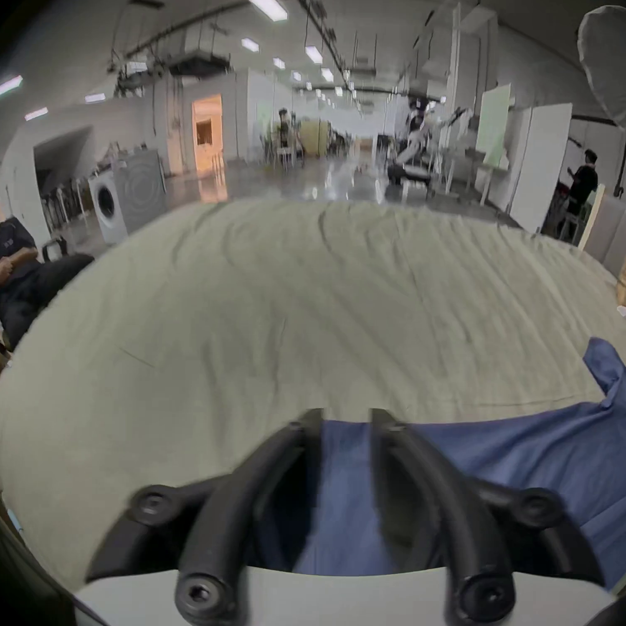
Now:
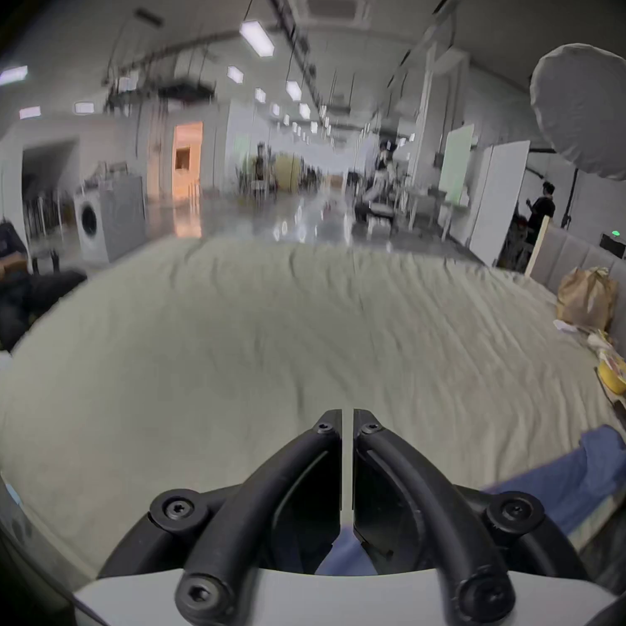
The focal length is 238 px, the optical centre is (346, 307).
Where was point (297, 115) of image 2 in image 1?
[320, 79]
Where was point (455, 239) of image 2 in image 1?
[494, 204]
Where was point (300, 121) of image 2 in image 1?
[324, 87]
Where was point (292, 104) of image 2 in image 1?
[314, 68]
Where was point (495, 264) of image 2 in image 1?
[541, 234]
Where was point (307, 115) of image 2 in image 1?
[331, 79]
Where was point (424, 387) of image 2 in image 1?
[503, 398]
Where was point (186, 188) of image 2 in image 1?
[210, 160]
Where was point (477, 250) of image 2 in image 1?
[519, 218]
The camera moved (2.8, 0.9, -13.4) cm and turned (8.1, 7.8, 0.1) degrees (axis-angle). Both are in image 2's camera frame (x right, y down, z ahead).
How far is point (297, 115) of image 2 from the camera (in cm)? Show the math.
Match in image 1: (320, 79)
Lens distortion: too large to triangulate
Depth by eye ≈ 534.3 cm
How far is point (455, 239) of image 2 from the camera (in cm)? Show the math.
Match in image 1: (494, 204)
Lens distortion: too large to triangulate
Depth by eye ≈ 387.2 cm
